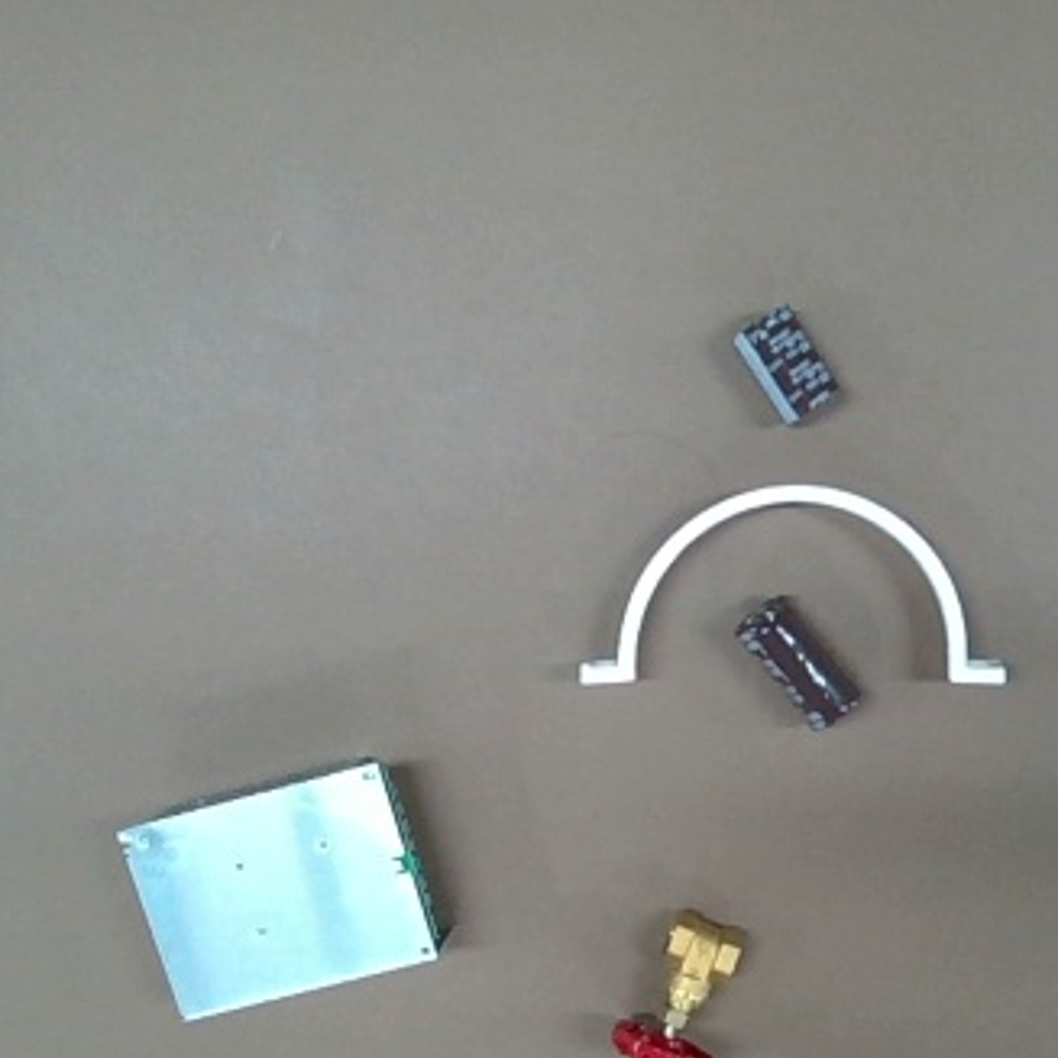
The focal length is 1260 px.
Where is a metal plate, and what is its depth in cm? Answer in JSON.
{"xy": [279, 891], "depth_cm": 59.0}
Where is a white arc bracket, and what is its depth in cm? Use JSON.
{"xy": [609, 671], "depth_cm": 58.5}
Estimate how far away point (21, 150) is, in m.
0.577
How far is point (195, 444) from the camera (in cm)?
59.6
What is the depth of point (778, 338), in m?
0.563
